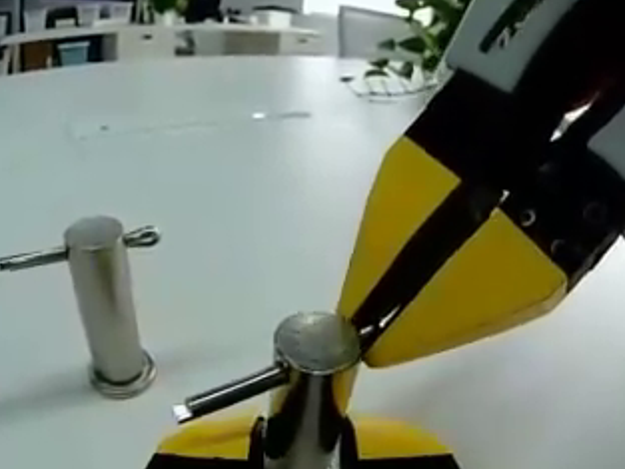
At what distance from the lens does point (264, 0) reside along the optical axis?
462.5 centimetres

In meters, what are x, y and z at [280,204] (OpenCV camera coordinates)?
(-0.022, -0.021, 0.289)

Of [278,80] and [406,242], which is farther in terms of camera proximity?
[278,80]

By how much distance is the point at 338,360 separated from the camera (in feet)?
0.30

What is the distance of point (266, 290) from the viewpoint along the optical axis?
0.20 m

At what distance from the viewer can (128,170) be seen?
1.025 feet

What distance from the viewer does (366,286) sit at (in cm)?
9.6

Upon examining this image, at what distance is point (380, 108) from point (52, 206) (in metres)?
0.49

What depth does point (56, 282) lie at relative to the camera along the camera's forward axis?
0.18m

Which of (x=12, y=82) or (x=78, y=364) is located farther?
(x=12, y=82)

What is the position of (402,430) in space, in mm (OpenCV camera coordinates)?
(22, 47, 92)

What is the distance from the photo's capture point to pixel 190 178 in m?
0.31

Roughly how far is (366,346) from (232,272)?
0.13m

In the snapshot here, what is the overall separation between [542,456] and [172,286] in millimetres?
182

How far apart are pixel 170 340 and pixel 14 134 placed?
0.37m

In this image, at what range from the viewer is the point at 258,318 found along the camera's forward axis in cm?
18.7

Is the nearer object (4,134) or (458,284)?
(458,284)

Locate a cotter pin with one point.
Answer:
(228, 390)
